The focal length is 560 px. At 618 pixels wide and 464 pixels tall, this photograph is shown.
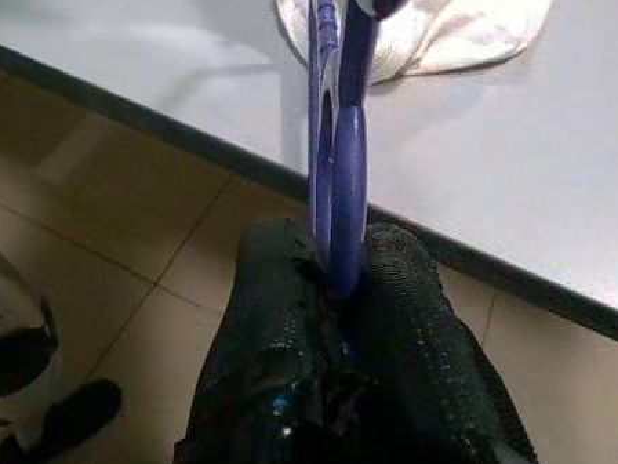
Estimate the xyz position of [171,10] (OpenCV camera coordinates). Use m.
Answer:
(-0.063, -0.102, 0.246)

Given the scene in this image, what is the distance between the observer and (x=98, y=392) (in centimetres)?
82.8

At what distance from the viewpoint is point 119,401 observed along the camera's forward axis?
0.847 meters

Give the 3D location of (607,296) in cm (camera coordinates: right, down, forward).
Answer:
(10.5, 2.2, 20.0)

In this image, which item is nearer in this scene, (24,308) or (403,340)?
(403,340)

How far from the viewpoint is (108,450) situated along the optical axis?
33.05 inches

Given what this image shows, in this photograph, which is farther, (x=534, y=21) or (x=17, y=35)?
(x=534, y=21)

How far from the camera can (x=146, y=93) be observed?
218 mm

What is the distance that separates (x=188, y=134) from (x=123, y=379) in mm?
761

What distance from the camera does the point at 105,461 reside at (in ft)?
2.735

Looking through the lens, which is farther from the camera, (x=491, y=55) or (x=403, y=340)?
(x=491, y=55)

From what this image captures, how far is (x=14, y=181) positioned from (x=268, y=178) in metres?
0.991

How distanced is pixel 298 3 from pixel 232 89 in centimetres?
5.1

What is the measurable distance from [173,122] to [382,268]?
0.523ft

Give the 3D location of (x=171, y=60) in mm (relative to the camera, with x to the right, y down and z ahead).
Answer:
(-58, -73, 230)

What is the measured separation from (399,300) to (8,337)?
0.597 m

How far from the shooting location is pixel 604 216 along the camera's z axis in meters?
0.219

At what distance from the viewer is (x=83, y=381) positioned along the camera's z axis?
0.866 meters

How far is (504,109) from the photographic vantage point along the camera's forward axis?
0.797ft

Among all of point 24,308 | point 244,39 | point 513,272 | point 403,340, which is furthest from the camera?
point 24,308

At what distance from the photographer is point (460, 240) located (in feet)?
0.664

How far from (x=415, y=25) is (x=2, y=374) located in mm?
554

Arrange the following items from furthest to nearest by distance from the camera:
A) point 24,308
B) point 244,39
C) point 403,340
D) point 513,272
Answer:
point 24,308 → point 244,39 → point 513,272 → point 403,340
